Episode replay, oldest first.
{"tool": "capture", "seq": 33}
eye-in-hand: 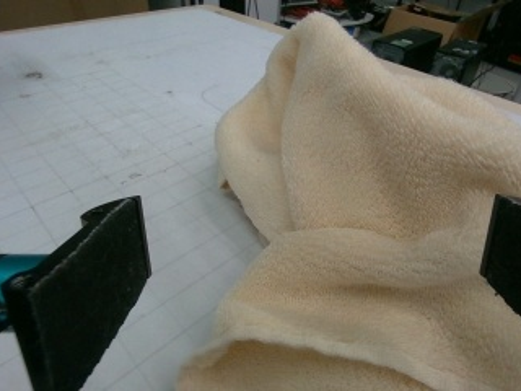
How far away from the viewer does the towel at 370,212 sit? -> 14.4 centimetres
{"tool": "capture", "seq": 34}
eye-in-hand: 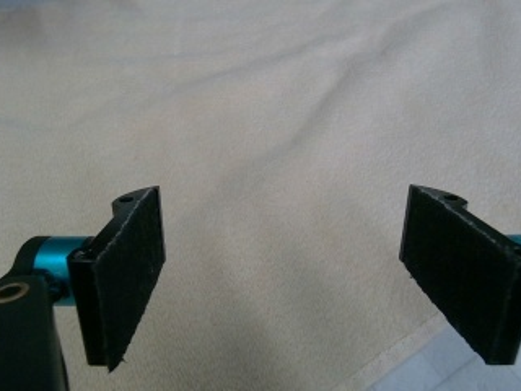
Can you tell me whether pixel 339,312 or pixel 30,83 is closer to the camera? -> Pixel 339,312
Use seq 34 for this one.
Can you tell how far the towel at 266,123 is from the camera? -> 20.5 centimetres
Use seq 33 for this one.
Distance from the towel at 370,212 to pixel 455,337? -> 5.5 centimetres
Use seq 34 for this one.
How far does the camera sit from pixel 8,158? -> 18.7 centimetres
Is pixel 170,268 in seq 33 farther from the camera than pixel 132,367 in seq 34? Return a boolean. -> True
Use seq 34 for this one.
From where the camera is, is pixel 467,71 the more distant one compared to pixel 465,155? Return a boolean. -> True
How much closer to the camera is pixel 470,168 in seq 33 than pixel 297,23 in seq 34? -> 15.4 centimetres
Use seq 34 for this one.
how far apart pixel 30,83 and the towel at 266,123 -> 15.9 centimetres
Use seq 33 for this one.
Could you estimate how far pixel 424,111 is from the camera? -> 12.6 centimetres
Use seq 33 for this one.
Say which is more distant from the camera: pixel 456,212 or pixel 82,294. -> Pixel 456,212
